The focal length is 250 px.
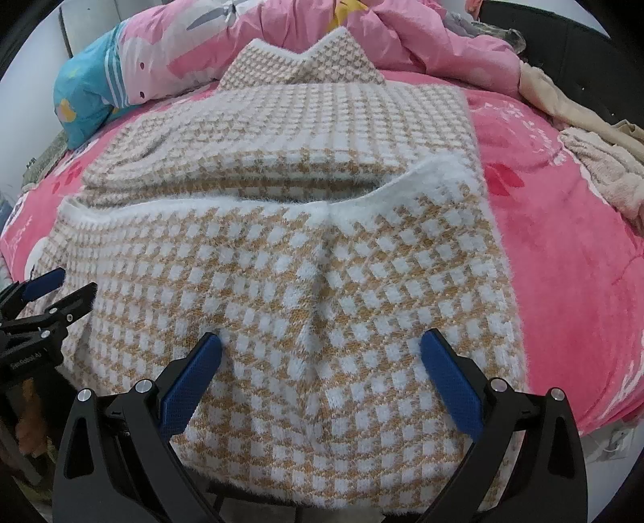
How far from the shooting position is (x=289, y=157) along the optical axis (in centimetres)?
12.6

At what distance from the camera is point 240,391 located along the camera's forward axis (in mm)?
99

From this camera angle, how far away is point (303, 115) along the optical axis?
0.567 feet

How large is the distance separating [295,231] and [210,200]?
0.184 ft

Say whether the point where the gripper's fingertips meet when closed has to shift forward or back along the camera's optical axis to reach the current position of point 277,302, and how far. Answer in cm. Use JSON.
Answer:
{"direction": "back", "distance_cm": 1.9}

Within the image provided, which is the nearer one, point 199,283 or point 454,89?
point 199,283

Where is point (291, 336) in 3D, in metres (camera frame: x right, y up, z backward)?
(-0.012, -0.031, -0.107)

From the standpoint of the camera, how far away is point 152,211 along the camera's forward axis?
0.131 m

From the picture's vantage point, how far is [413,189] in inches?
4.57

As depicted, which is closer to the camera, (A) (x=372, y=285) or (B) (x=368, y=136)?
(A) (x=372, y=285)

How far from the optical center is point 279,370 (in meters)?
0.103

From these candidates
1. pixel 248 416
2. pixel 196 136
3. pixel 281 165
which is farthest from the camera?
pixel 196 136

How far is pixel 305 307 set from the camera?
0.110m

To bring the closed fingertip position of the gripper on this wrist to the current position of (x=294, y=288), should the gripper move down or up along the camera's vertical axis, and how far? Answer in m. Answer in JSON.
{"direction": "up", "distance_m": 0.026}

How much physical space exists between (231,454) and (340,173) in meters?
0.152

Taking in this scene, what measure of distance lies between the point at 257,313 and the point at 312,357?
32mm

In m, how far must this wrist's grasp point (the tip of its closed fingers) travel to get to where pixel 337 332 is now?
0.023

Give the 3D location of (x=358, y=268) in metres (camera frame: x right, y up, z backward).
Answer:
(0.019, -0.001, -0.117)

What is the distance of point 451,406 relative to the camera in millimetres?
71

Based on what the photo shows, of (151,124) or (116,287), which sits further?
(151,124)

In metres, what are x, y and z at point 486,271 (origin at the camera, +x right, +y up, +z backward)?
(0.077, -0.002, -0.096)

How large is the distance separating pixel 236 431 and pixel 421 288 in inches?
4.34

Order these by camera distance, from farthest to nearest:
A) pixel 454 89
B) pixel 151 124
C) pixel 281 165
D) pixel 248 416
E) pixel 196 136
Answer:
pixel 151 124 → pixel 454 89 → pixel 196 136 → pixel 281 165 → pixel 248 416

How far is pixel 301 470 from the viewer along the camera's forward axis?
0.283ft

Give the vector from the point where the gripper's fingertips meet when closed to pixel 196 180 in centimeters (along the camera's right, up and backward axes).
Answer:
(-8.0, 9.2, -1.1)

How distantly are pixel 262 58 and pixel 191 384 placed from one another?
14.44 inches

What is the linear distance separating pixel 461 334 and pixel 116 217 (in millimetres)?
233
